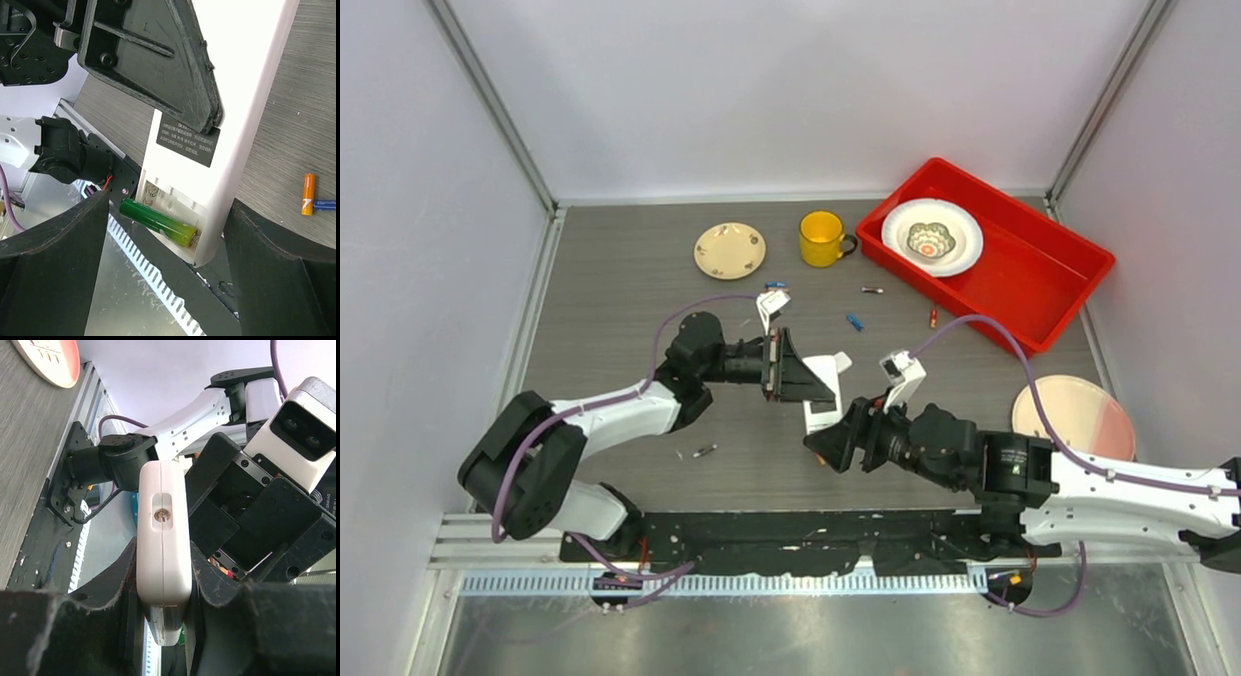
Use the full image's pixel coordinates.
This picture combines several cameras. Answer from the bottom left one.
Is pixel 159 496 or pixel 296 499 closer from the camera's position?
pixel 159 496

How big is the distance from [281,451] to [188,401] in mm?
581

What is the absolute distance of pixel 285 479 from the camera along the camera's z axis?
0.19 metres

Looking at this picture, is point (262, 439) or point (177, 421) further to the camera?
point (177, 421)

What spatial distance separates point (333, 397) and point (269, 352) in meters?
0.56

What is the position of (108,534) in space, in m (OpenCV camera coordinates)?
(-0.125, 0.055, 0.581)

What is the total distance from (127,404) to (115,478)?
0.38 m

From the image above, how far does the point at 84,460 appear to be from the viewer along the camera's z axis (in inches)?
17.28

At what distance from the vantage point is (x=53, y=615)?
0.117 feet

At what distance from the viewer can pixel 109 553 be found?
569mm

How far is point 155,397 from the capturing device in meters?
0.72

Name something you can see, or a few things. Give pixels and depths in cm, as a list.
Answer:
- white remote control (165, 539): 8.4 cm

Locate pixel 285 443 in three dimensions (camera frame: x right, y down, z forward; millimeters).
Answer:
(86, -47, 200)

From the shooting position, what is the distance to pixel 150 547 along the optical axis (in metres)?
0.08

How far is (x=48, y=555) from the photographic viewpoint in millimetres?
381

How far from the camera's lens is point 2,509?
0.32 meters

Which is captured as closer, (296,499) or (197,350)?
(296,499)

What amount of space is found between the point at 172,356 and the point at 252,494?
1.772 feet
